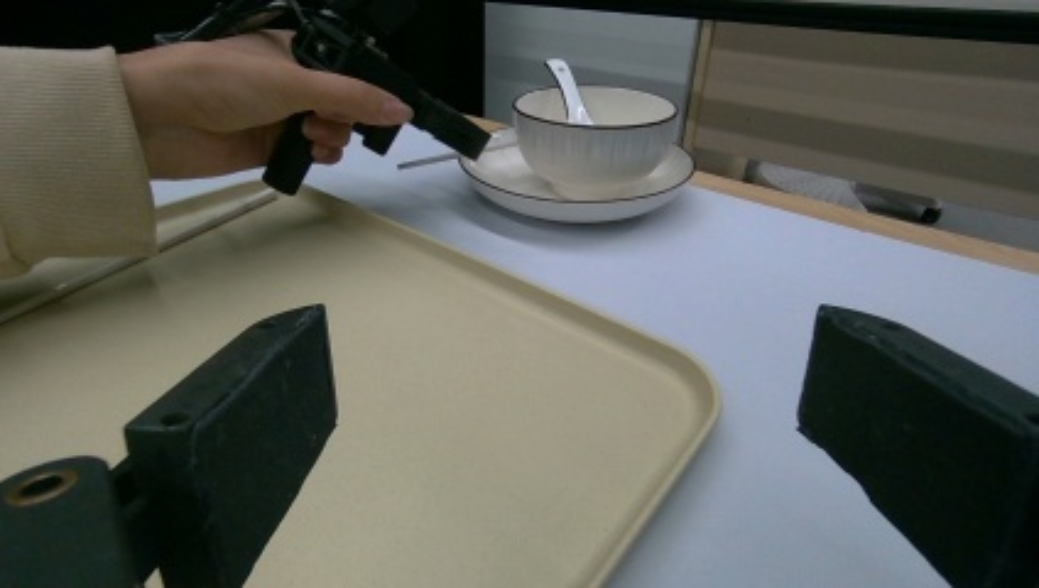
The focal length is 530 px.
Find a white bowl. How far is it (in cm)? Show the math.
Position in the image: (596, 158)
Endpoints: (518, 142), (672, 142)
Apparent span = 672 − 518 = 154 px
Real span ≈ 10.3 cm
Depth = focal length × real span ÷ apparent span = 530 × 10.3 ÷ 154 = 35.4 cm
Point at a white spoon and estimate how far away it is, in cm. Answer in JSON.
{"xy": [557, 67], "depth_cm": 41.7}
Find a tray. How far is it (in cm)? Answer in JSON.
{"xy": [528, 417], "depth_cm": 21.7}
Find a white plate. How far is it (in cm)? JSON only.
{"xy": [557, 209], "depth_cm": 34.1}
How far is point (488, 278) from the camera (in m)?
0.296
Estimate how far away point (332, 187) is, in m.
0.428
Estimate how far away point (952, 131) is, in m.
1.110
